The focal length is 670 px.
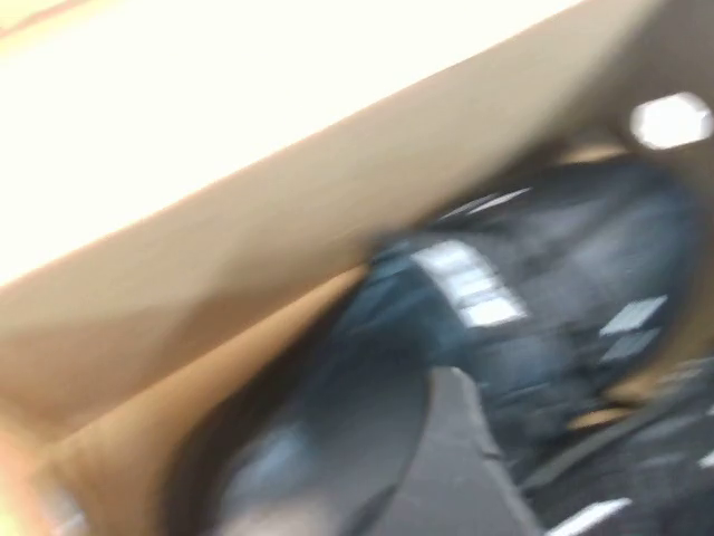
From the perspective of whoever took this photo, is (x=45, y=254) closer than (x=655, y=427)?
Yes

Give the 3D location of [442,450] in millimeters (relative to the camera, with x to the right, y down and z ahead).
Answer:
(9, 18, 72)

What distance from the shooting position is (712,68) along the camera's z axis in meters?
0.282

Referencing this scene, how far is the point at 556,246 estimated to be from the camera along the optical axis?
0.235 metres

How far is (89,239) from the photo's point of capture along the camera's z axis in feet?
0.580

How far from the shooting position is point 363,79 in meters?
0.211

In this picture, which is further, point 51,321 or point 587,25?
point 587,25

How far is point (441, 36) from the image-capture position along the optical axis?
0.730 feet

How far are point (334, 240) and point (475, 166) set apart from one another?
0.241 ft

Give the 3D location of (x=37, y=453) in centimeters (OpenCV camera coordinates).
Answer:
(-10.7, 5.8, 23.1)

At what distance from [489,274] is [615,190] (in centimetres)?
8.0

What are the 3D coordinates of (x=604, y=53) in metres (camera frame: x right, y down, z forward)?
(0.100, -0.092, 0.273)

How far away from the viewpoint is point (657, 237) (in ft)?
0.840

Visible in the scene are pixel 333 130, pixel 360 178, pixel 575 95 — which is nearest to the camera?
pixel 333 130

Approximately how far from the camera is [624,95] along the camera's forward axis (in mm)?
321

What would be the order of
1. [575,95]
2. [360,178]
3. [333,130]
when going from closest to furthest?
[333,130] < [360,178] < [575,95]

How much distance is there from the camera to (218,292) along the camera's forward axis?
0.245 m

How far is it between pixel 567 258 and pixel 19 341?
174 millimetres

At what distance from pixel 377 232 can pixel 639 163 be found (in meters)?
0.111

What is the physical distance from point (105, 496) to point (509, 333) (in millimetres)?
164

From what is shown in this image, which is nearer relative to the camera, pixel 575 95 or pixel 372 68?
pixel 372 68

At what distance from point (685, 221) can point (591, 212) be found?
0.143ft

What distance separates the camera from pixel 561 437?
22.4cm
